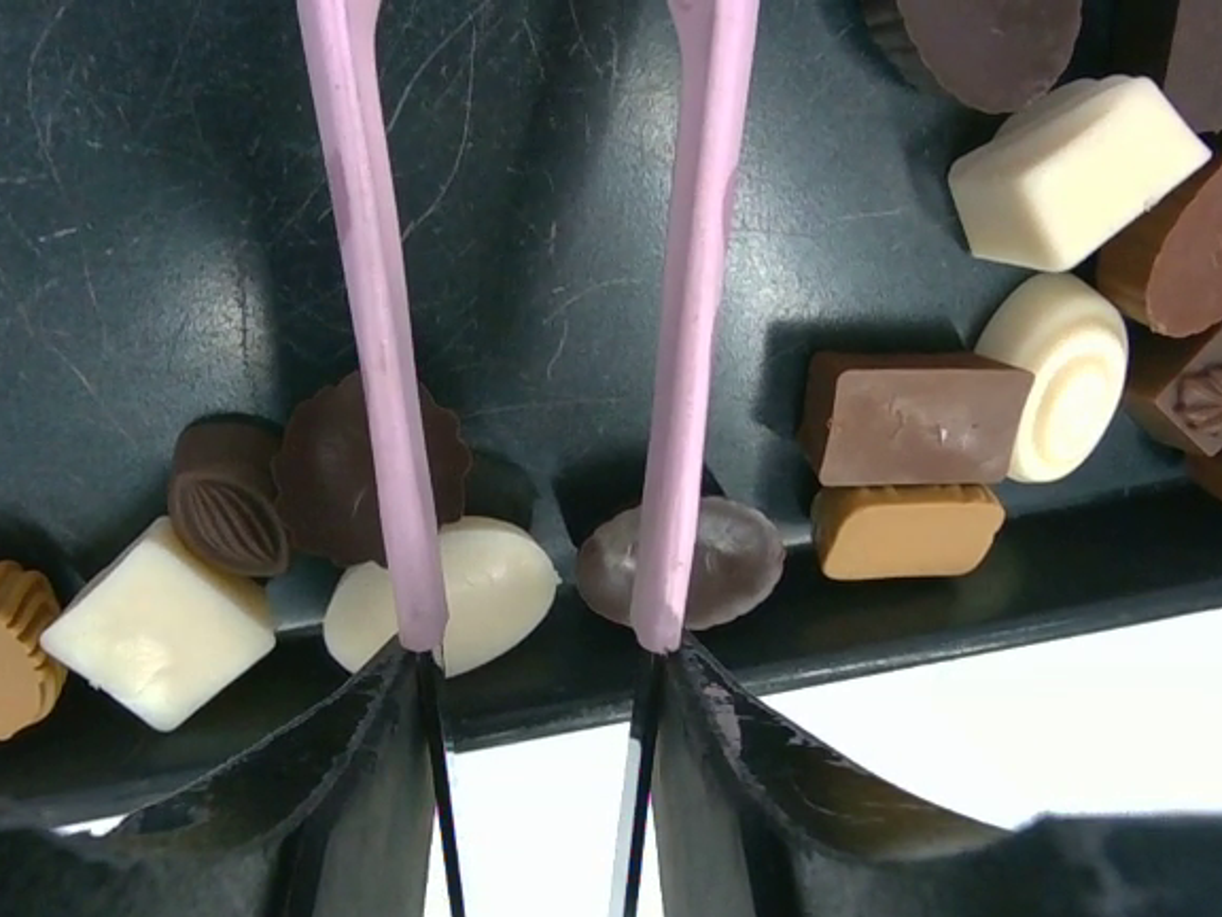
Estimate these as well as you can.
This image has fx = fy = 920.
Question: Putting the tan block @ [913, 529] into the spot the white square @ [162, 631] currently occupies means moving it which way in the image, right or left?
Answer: left

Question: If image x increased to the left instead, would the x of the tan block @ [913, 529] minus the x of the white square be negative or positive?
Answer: negative

